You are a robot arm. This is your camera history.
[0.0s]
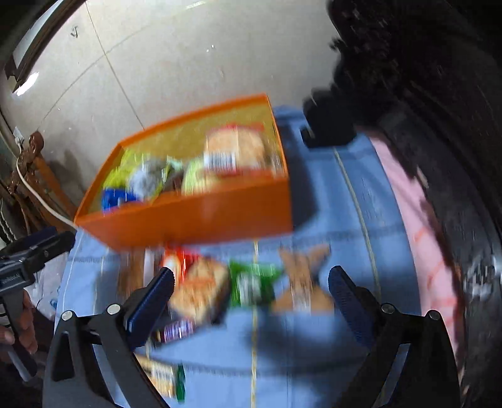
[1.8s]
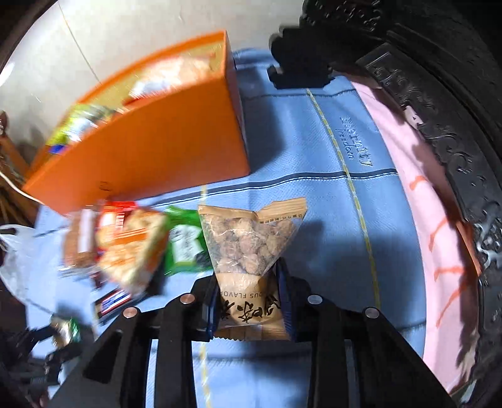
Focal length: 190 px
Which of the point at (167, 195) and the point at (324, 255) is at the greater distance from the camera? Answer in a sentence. The point at (167, 195) is more distant.
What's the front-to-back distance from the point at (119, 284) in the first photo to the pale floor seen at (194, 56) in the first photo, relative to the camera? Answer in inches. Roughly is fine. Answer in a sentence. Depth difference is 2 inches.
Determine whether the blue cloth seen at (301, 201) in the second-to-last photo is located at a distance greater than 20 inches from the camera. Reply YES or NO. NO.
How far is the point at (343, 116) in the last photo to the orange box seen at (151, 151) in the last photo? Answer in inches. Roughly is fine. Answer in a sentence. That's roughly 10 inches.
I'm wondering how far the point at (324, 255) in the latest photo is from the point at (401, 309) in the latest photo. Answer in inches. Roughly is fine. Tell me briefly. Roughly 4 inches.
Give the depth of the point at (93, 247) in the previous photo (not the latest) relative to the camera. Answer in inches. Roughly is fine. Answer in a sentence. That's 13 inches.
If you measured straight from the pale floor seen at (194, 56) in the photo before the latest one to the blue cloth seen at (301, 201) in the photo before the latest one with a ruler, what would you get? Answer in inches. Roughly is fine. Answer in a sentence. The distance is about 14 inches.
